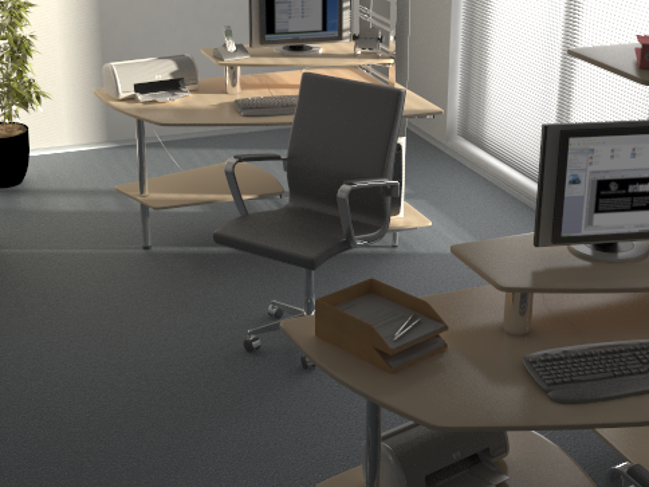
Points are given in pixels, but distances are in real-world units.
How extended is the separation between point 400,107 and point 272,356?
3.71 feet

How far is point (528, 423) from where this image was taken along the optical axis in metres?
2.97

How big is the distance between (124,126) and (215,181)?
1658 mm

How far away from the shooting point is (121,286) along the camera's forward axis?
18.0 ft

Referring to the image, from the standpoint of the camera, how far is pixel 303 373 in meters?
4.73

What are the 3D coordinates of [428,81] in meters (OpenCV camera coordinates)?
(0.66, -1.03, 7.50)

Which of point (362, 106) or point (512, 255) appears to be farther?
point (362, 106)

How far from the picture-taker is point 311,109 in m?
4.93

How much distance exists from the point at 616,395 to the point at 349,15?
331cm

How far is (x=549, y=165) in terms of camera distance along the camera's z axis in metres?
3.41

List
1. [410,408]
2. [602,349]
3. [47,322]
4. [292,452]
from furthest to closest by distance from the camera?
1. [47,322]
2. [292,452]
3. [602,349]
4. [410,408]

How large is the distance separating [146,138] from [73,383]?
3083 mm

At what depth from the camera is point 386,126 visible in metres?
4.74

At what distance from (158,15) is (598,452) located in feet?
13.9

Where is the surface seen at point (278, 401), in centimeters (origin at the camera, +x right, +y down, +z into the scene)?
(-17, 60, 452)

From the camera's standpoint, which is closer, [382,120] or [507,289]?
[507,289]

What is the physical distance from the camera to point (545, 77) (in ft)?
20.7

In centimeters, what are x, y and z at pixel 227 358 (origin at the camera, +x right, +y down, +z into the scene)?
(-39, 47, 484)

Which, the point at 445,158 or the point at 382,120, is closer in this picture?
the point at 382,120

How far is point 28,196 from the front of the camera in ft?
21.6

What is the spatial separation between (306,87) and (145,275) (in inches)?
50.7

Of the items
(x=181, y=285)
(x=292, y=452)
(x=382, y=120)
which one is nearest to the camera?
(x=292, y=452)

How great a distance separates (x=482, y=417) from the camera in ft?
9.83
